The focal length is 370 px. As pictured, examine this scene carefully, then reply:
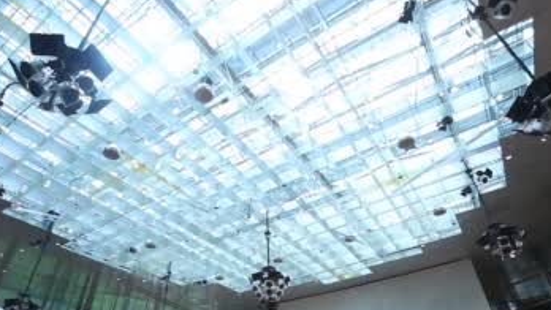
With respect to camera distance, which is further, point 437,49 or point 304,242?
point 304,242

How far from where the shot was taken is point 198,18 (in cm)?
767

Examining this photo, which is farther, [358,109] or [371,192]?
[371,192]

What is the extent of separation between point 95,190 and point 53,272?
749cm

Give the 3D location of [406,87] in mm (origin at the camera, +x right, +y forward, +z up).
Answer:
(3304, 9550, 1645)

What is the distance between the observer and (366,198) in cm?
1350

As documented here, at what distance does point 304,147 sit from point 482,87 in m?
4.82

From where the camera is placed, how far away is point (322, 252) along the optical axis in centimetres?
1688

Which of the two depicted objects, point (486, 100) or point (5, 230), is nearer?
point (486, 100)

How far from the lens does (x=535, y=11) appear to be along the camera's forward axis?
295 inches

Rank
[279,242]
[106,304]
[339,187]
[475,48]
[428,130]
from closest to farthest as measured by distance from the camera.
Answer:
[475,48] → [428,130] → [339,187] → [279,242] → [106,304]

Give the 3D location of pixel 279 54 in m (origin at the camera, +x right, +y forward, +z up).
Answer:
(0.09, 8.50, 2.20)

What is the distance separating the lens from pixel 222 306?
21.9 m

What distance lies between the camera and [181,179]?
39.5ft

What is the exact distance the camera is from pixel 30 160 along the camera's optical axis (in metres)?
11.3

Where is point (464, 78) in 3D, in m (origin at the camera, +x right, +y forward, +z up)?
(4.67, 9.36, 1.84)

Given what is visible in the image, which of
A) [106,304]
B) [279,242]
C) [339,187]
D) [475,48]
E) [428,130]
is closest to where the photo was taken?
[475,48]

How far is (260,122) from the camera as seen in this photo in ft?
33.2

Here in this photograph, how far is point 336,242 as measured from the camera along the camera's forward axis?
53.9 feet

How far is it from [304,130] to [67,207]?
9.38 m

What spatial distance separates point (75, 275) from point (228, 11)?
1580 cm

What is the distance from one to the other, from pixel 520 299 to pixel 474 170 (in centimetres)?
898

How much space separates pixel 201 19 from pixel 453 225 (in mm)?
12875
